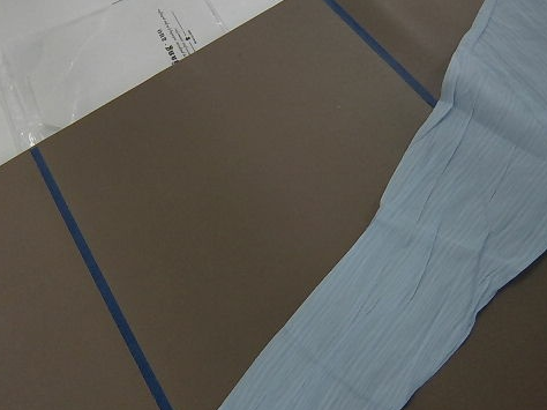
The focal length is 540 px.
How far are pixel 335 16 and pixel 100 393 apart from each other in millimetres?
494

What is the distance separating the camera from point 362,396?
1.536 ft

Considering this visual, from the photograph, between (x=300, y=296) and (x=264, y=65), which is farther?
(x=264, y=65)

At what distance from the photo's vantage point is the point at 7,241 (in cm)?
58.3

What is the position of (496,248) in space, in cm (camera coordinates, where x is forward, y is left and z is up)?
(50.8, -21.3, -4.2)

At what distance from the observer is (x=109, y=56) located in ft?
2.67

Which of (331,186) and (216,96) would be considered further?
(216,96)

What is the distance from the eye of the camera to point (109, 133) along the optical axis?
62.6 centimetres

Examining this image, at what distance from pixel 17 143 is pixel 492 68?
2.076ft

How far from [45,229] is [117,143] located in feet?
0.40

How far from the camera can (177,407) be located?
48.7 cm

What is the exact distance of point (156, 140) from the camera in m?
0.61

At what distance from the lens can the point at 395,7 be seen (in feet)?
2.13

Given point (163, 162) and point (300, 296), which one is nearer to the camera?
point (300, 296)

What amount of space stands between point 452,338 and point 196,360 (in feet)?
0.77

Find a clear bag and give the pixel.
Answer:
(100, 52)

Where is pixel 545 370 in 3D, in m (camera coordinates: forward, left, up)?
(0.459, -0.235, -0.143)

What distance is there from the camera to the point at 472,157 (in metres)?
0.55
